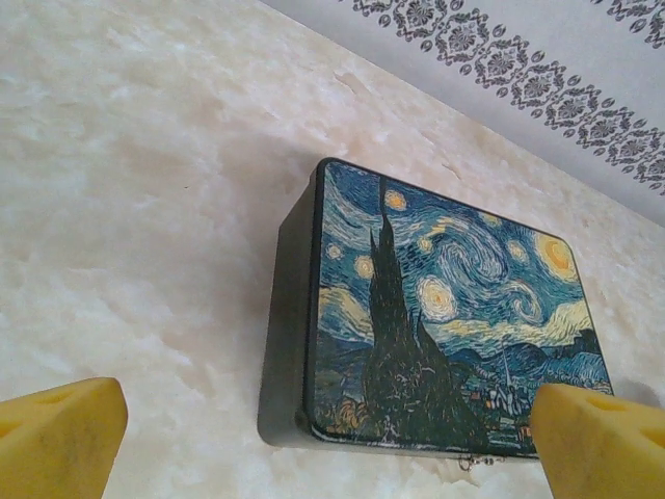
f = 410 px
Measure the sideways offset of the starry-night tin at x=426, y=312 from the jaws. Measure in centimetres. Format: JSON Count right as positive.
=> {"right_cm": 6.1}
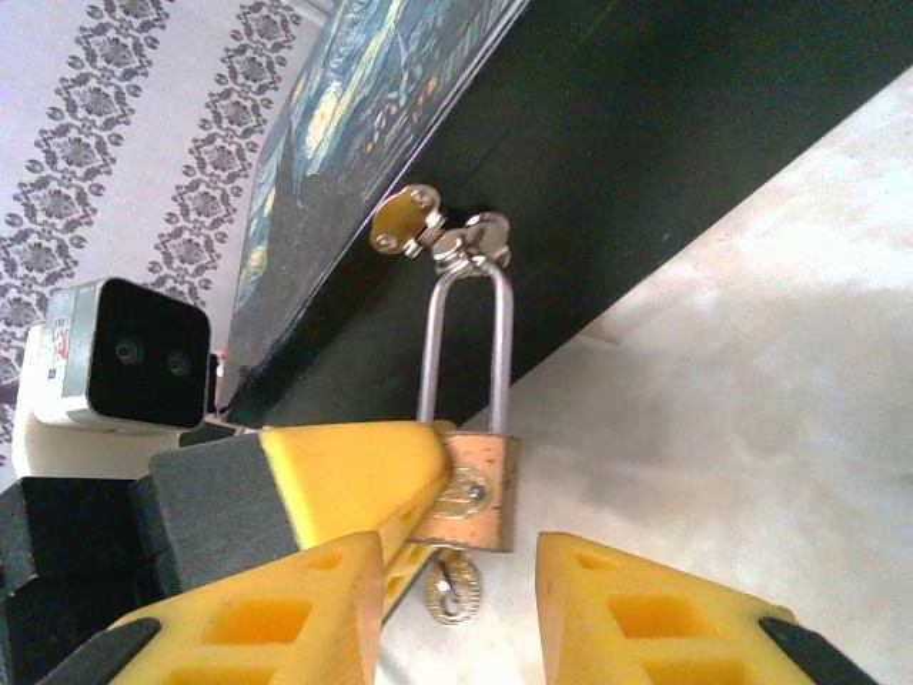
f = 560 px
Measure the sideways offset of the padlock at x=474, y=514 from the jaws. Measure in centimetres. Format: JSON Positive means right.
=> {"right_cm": 0.3}
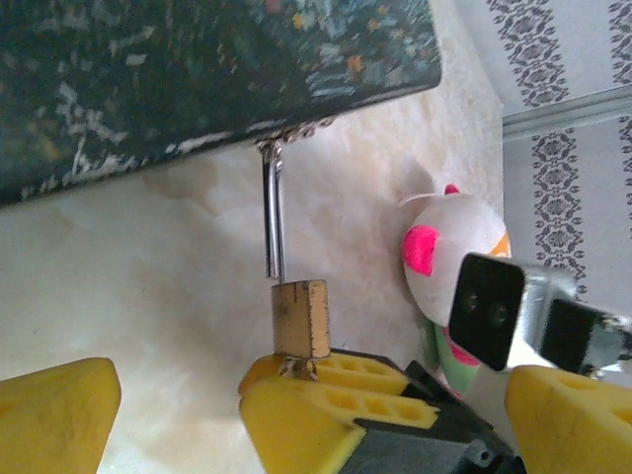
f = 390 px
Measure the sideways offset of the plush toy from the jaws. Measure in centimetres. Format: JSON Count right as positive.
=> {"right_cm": 11.1}
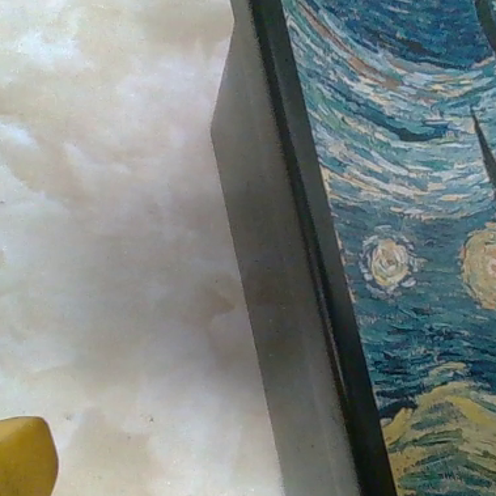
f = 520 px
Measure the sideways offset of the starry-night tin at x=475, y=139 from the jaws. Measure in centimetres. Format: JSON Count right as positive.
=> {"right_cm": 3.1}
